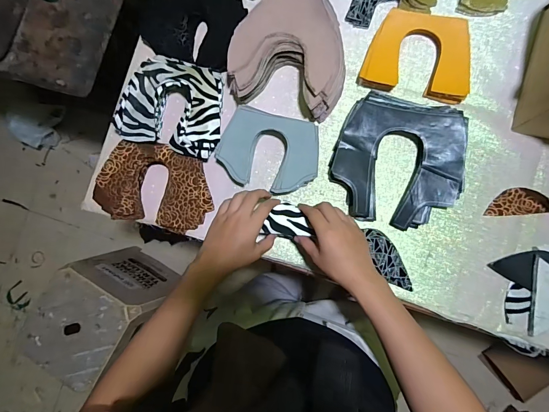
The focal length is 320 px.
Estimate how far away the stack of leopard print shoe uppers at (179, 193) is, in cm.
53.3
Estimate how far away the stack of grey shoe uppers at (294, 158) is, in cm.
51.8
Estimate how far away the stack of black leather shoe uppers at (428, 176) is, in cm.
49.5
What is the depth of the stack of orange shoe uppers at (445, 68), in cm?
51.1
